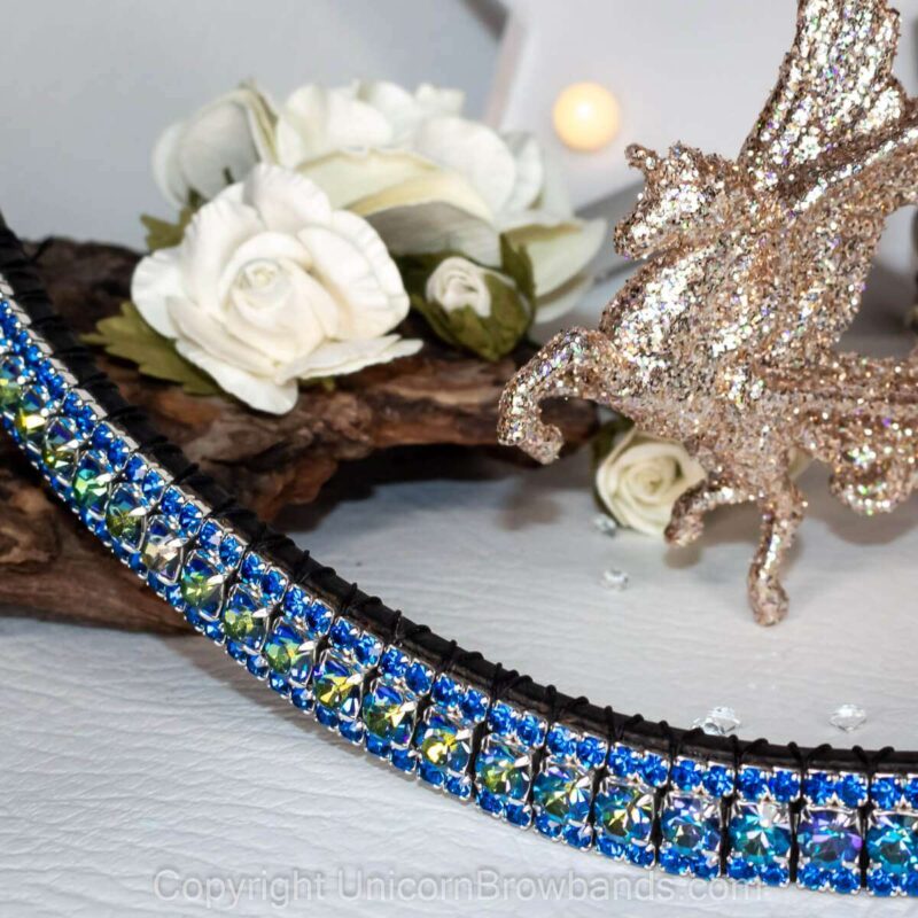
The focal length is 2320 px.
Q1. Determine the physical width of the white rose bud at [275, 290]. Use millimetres.
A1. Around 38mm.

Q2. whats closer to the camera the green leaf at [148, 351] or the blue crystal at [562, 793]
A2. The blue crystal.

